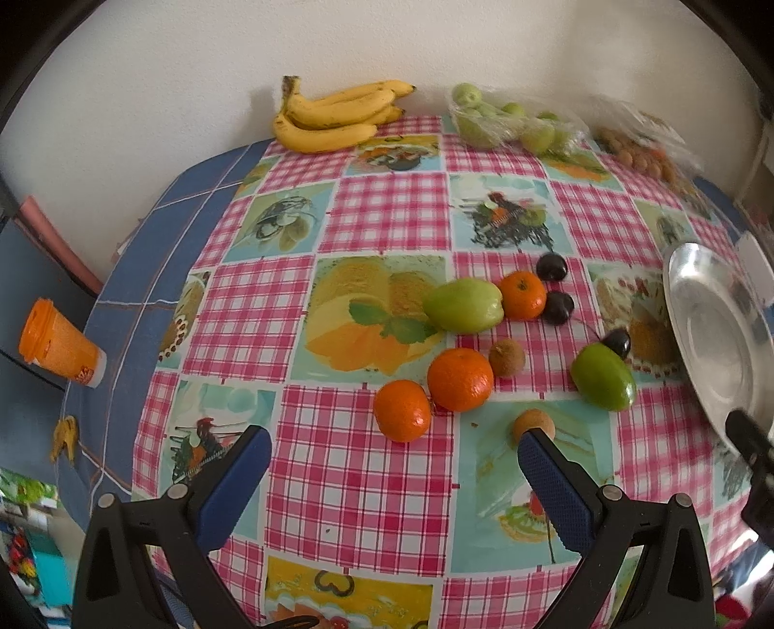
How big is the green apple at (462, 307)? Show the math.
True size: about 5.0 cm
Opposite edges: (429, 319), (501, 294)
Size in pixels = sqrt((501 - 429)^2 + (319 - 294)^2) = 76 px
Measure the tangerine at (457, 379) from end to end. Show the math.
True size: about 3.8 cm
Opposite edges: (427, 379), (493, 379)
Size in pixels = 493 - 427 = 66 px
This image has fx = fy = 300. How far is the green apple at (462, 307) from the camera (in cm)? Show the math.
Distance = focal length * true size / size in pixels = 300 * 5.0 / 76 = 19.7 cm
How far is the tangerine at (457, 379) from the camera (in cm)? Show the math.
Distance = focal length * true size / size in pixels = 300 * 3.8 / 66 = 17.3 cm
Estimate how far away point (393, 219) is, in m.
0.267
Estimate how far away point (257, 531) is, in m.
0.158
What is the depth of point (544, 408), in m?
0.175
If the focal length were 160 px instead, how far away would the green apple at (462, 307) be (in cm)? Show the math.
Distance = focal length * true size / size in pixels = 160 * 5.0 / 76 = 10.5 cm
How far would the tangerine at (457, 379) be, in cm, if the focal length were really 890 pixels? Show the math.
Distance = focal length * true size / size in pixels = 890 * 3.8 / 66 = 51.2 cm
